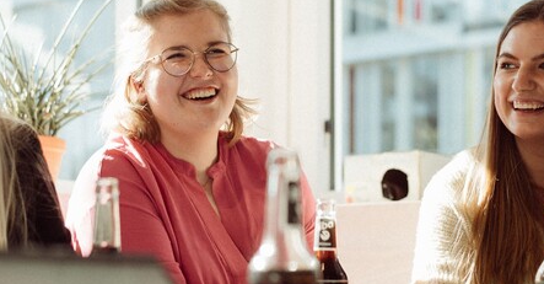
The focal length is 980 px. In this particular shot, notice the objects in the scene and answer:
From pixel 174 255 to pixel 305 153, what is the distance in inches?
53.8

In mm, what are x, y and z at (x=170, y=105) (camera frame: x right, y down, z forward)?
(-228, -82, 2191)

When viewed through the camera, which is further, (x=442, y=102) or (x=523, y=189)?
(x=442, y=102)

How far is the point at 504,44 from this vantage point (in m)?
2.19

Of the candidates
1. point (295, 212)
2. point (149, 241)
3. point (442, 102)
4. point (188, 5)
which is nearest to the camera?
point (295, 212)

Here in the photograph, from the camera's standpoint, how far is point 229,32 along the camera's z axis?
233 cm

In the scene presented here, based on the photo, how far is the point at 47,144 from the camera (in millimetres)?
2494

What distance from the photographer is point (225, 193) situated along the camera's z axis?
2.19 metres

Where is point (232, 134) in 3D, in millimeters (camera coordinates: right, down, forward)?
(-96, -18, 2381)

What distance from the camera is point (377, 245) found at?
2.74 meters

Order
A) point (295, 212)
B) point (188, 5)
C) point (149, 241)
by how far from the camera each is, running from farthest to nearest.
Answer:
point (188, 5) > point (149, 241) > point (295, 212)

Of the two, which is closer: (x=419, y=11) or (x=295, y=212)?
(x=295, y=212)

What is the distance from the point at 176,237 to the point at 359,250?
878 mm

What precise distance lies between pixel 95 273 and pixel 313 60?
8.13ft

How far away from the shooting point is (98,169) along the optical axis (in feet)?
6.68

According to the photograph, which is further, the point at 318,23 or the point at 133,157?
the point at 318,23

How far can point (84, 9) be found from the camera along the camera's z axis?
316cm

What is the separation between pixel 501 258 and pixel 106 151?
84 cm

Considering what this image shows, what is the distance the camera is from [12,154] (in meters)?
1.73

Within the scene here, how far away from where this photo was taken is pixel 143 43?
2.26m

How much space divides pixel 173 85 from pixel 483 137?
0.69m

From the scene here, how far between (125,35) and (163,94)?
0.74ft

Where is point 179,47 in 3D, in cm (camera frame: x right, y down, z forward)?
(-21, -21, 223)
